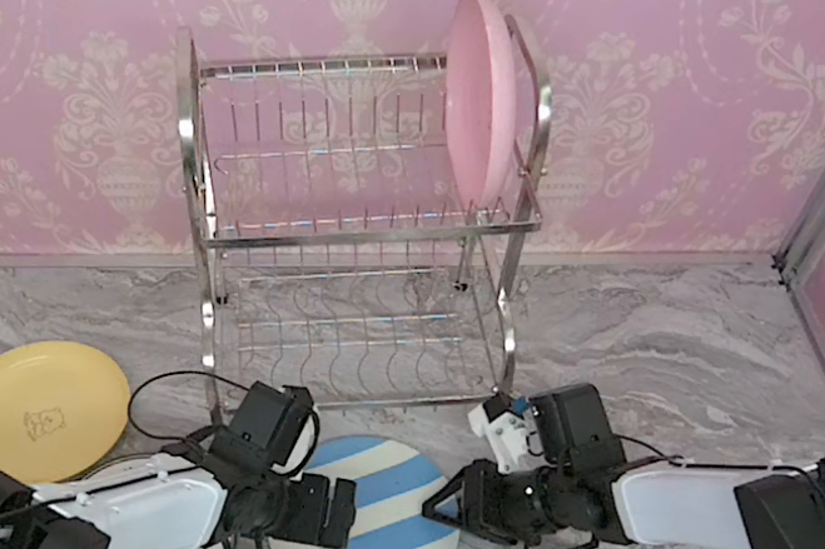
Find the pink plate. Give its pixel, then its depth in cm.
(491, 98), 76.2 cm
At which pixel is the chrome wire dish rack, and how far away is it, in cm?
(338, 266), 123.9 cm
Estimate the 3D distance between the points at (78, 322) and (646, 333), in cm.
71.5
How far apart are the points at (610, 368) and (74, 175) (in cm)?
70.2
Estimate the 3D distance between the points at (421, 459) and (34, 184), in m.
0.60
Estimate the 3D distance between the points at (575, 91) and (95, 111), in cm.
56.0
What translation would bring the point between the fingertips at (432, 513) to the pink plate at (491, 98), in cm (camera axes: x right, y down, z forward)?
1.7, -37.9, -22.0
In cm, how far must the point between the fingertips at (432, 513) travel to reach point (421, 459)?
6.9
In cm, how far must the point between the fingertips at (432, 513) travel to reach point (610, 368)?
31.3
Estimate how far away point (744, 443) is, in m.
1.05
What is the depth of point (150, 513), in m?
0.62
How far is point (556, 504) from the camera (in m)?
0.85
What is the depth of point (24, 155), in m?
1.15
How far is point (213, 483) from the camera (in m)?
0.69
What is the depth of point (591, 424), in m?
0.82
